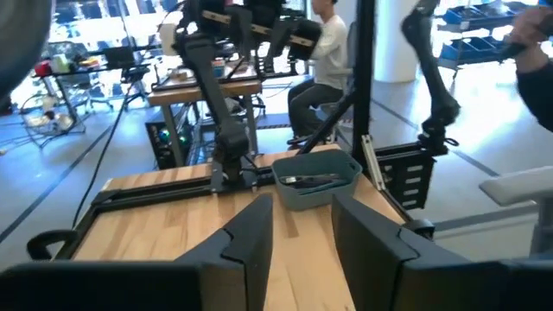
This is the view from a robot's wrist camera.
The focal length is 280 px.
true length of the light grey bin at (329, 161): 0.21 m
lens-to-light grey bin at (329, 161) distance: 0.75 m
